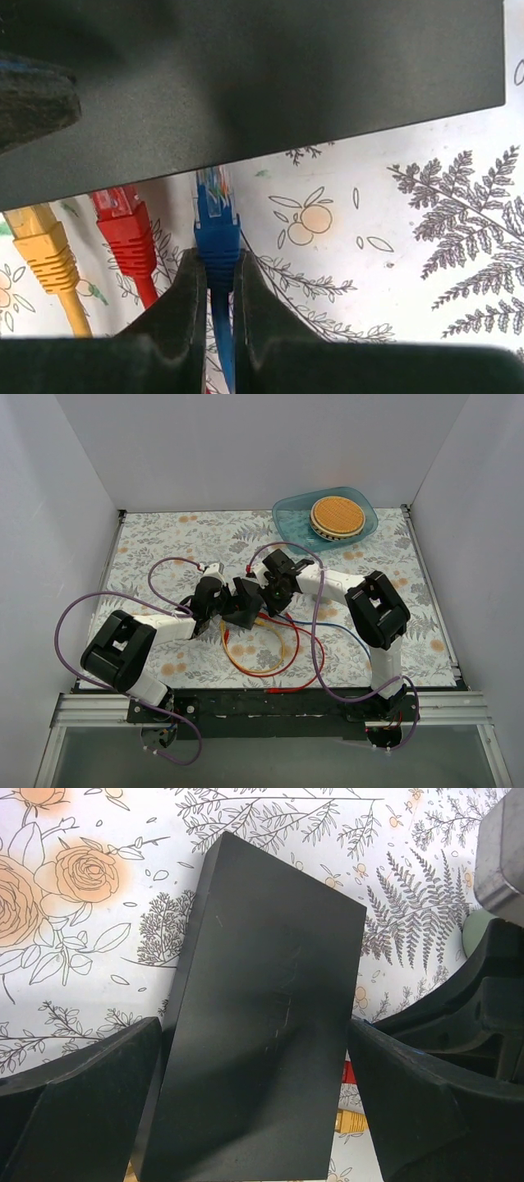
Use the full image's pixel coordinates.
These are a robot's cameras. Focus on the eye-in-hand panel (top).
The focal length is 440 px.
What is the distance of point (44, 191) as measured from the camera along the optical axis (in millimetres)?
113

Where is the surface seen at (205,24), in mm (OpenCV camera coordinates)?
(-12, -37, 94)

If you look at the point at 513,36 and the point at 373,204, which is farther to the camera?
the point at 373,204

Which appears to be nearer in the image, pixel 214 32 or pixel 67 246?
pixel 214 32

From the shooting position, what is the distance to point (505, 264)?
0.14 m

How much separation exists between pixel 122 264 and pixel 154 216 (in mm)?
21

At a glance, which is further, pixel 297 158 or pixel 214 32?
pixel 297 158

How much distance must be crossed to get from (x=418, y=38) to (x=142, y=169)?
0.227ft

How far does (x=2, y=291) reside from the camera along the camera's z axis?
6.74 inches

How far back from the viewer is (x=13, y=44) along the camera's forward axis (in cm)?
9.8

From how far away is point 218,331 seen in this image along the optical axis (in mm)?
130

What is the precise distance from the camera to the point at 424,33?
0.305ft

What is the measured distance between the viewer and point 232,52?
9.7cm

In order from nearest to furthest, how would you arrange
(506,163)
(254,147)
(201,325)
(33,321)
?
(201,325) < (254,147) < (506,163) < (33,321)

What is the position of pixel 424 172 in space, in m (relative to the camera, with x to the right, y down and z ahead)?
(0.047, -0.007, 0.132)

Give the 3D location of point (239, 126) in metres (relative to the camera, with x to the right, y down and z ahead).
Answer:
(-0.006, -0.017, 0.103)

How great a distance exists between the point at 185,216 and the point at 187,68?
0.06m

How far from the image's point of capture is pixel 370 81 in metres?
0.10

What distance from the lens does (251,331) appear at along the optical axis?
0.08m

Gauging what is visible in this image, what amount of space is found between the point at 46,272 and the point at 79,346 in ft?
0.37

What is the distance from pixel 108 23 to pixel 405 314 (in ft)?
0.42

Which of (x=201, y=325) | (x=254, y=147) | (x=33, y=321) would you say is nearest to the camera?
(x=201, y=325)

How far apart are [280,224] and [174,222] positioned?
3.6 cm
